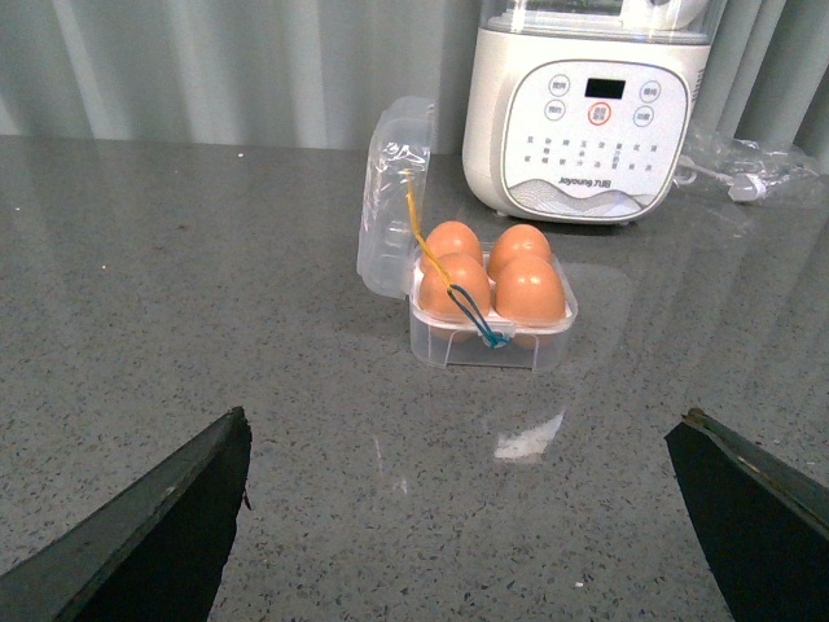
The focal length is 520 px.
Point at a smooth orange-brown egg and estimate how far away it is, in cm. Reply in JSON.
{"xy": [520, 240], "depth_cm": 33.3}
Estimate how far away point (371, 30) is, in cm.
64.6
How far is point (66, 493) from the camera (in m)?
0.23
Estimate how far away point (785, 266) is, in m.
0.46
